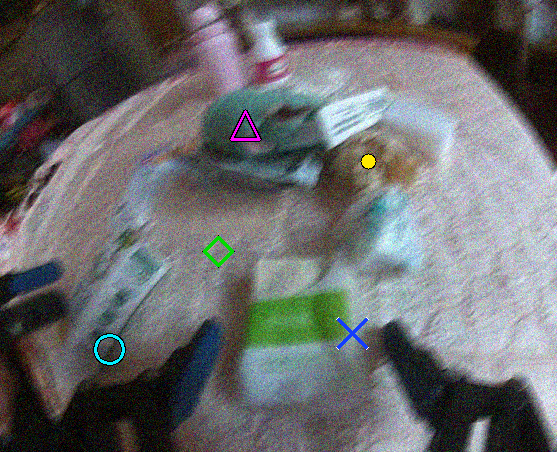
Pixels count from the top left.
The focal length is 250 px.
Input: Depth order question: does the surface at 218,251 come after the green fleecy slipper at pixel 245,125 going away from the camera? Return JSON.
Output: {"answer": true}
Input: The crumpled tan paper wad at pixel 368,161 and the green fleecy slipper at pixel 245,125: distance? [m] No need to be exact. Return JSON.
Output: {"answer_m": 0.08}
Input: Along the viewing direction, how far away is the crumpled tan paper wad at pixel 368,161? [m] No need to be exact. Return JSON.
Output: {"answer_m": 0.15}
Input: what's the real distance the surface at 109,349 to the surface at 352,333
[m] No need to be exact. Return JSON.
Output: {"answer_m": 0.18}
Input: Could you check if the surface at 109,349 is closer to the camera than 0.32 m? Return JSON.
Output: {"answer": true}
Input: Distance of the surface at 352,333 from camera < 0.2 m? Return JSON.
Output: {"answer": true}
